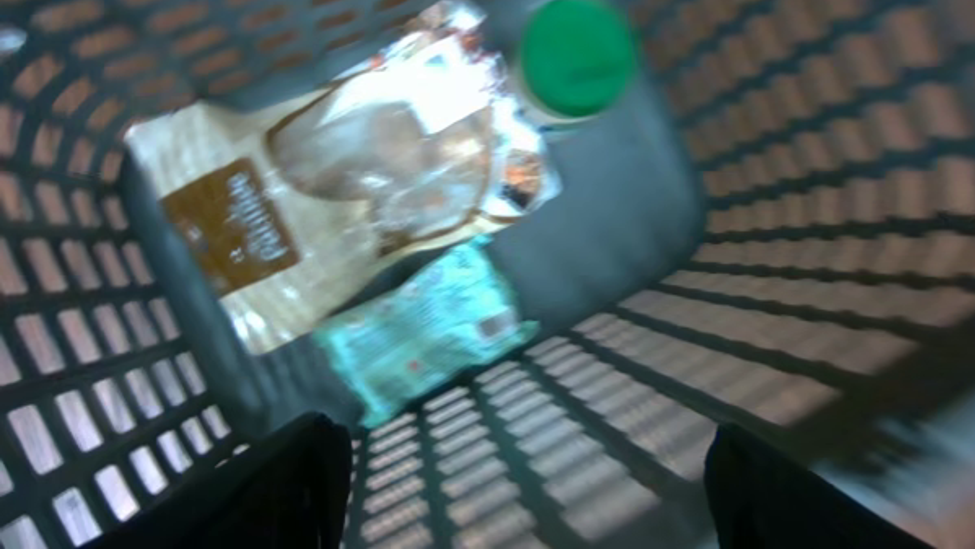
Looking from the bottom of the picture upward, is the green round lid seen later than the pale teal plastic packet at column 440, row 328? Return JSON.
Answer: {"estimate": "yes"}
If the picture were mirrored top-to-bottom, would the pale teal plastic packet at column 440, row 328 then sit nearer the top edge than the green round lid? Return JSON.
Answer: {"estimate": "yes"}
